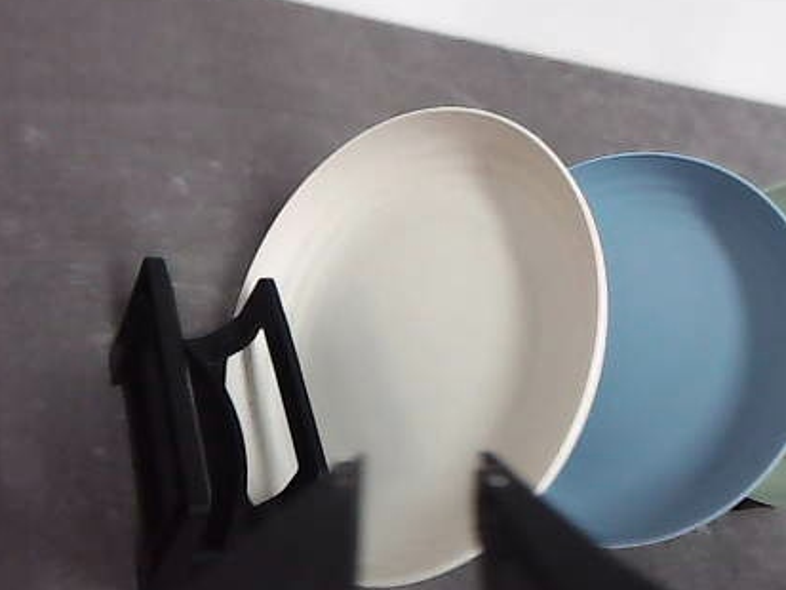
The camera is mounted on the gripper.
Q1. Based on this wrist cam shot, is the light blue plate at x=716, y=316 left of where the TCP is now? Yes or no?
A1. No

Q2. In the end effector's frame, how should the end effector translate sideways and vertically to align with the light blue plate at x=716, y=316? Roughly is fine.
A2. Move the gripper 0.14 metres right and 0.08 metres down.

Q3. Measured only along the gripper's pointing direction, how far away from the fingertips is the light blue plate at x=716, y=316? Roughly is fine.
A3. It's 0.27 metres.

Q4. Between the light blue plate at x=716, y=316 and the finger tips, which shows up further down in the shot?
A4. In the shot, the finger tips appear further down.

